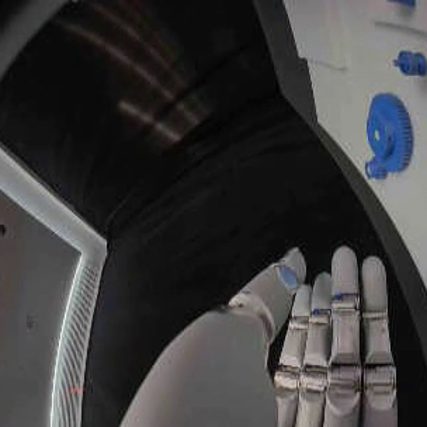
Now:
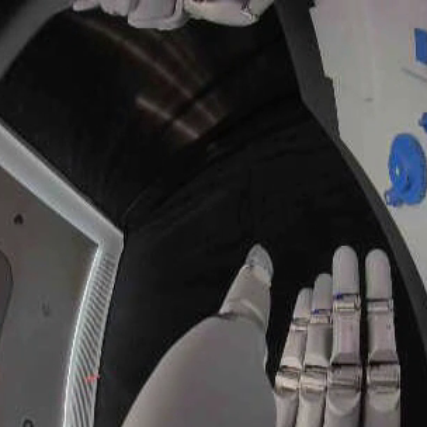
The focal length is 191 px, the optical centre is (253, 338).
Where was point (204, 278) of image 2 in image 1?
[186, 282]
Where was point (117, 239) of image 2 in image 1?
[100, 246]
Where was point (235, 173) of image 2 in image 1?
[217, 174]
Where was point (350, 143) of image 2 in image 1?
[327, 125]
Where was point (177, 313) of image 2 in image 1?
[160, 320]
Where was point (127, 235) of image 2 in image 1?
[110, 241]
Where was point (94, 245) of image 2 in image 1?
[77, 253]
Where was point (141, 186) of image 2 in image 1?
[123, 191]
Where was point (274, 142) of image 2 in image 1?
[257, 141]
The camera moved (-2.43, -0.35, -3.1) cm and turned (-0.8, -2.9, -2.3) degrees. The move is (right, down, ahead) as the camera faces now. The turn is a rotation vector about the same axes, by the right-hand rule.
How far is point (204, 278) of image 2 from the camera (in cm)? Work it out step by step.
In image 1: (186, 282)
Lens distortion: too large to triangulate
Depth ≈ 98.7 cm
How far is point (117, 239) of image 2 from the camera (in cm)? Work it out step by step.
In image 1: (100, 246)
Lens distortion: too large to triangulate
Depth ≈ 163.3 cm
